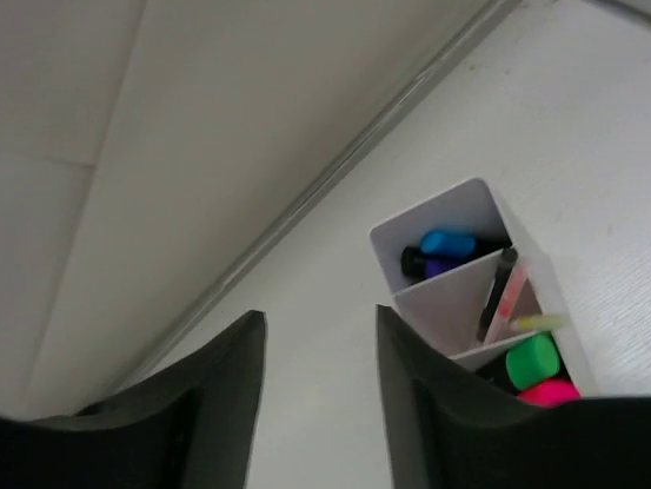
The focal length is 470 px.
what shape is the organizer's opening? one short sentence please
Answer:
it's rectangular.
how far apart the blue highlighter located at (x=446, y=243) and the green highlighter located at (x=531, y=358)
In m, please. Number only.
Answer:
0.101
Estimate the distance between the camera and the blue highlighter located at (x=446, y=243). In m, please. Number only.
Answer:
0.341
I need to know which of the spot at (x=509, y=185) and the green highlighter located at (x=531, y=358) is farther from the camera.
Answer:
spot at (x=509, y=185)
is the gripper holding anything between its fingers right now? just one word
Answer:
no
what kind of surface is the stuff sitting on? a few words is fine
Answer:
a plain white tabletop
